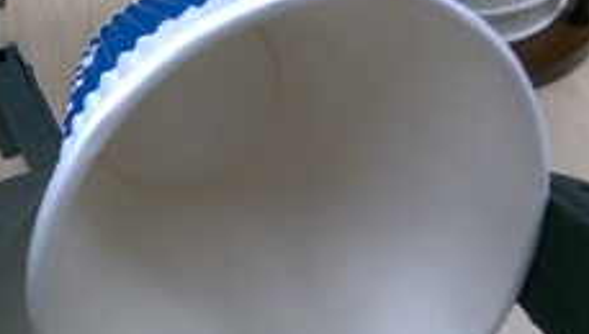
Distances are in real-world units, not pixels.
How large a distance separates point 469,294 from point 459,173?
20 millimetres

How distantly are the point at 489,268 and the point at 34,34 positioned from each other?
0.271 metres

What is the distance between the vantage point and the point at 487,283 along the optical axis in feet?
0.306

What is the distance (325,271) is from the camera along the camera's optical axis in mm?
110

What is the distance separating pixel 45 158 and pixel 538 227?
0.318ft

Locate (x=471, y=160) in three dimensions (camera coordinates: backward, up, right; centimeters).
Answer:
(-9.2, 0.1, 2.8)

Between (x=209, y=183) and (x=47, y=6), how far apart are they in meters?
0.213

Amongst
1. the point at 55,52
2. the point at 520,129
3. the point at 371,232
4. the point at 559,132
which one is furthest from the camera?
the point at 55,52

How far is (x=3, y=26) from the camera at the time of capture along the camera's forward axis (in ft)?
0.963

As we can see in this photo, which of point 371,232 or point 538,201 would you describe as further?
point 371,232

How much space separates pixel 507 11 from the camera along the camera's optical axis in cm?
20.7

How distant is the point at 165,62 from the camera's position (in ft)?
0.182

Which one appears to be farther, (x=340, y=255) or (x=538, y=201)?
(x=340, y=255)

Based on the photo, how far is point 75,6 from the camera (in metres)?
0.294

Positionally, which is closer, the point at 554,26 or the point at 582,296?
the point at 582,296

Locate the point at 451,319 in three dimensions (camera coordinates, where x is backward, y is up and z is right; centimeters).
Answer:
(-9.5, -2.5, 2.5)

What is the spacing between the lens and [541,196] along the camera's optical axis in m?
0.086

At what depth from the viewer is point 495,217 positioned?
0.092 metres

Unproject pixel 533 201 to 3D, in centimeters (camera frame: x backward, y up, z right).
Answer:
(-8.7, -0.5, 3.5)

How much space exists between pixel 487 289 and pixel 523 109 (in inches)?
1.21

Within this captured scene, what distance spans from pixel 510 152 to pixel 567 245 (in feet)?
0.051

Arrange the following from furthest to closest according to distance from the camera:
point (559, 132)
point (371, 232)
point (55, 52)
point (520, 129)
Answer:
1. point (55, 52)
2. point (559, 132)
3. point (371, 232)
4. point (520, 129)

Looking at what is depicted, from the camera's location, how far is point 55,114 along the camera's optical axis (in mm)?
246
